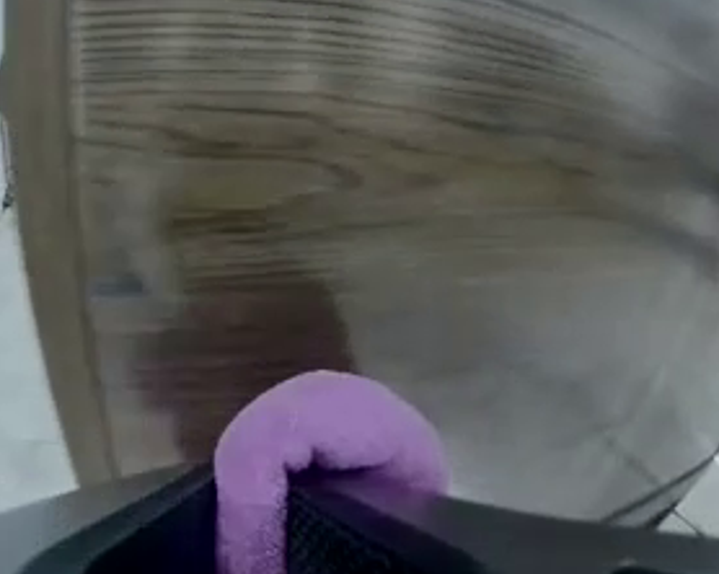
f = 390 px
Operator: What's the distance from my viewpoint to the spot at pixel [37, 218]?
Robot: 7.8 centimetres
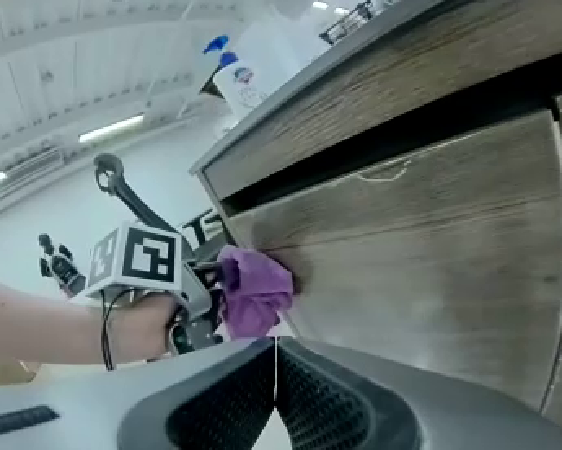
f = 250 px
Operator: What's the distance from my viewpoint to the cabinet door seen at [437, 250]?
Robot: 19.2 centimetres
